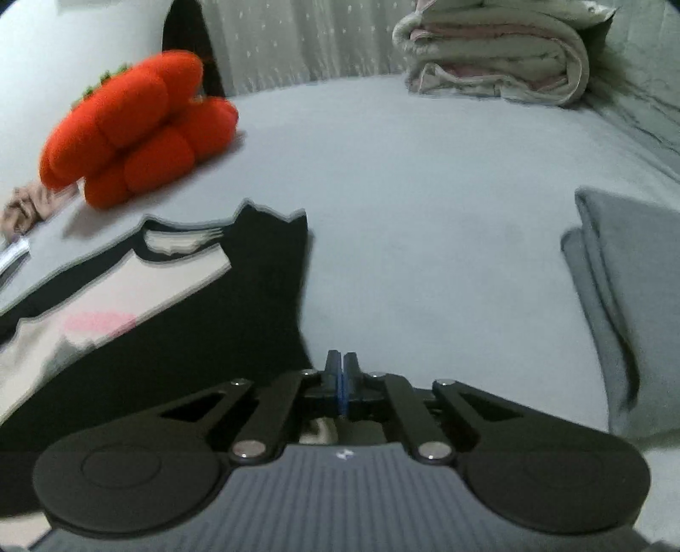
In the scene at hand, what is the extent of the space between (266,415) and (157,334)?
0.557 ft

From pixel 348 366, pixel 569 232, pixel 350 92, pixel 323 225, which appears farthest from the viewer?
pixel 350 92

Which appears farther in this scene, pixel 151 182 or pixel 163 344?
pixel 151 182

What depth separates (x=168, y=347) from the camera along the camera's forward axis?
0.598 ft

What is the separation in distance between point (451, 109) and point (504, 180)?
13.21 inches

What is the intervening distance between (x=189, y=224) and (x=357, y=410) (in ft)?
1.02

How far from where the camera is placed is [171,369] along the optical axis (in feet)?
0.55

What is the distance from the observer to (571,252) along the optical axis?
178 millimetres

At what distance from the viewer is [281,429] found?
6.3 cm

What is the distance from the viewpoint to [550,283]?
0.589 ft

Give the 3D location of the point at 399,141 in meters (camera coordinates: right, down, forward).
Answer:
(0.080, -0.198, 0.406)

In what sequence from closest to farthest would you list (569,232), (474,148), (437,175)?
(569,232) < (437,175) < (474,148)

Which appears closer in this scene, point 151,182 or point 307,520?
point 307,520

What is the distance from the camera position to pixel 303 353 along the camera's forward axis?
0.522ft

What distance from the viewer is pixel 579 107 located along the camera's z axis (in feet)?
1.66

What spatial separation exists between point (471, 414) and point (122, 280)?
0.32m

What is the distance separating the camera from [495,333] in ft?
0.53

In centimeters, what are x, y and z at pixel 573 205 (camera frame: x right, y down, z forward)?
(21.8, -7.2, 23.2)

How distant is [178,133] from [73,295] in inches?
12.77

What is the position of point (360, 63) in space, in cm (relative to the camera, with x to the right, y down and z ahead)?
(12.3, -151.2, 178.6)

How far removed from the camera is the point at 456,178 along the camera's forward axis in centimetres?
29.9

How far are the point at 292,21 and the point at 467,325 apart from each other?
2.41m
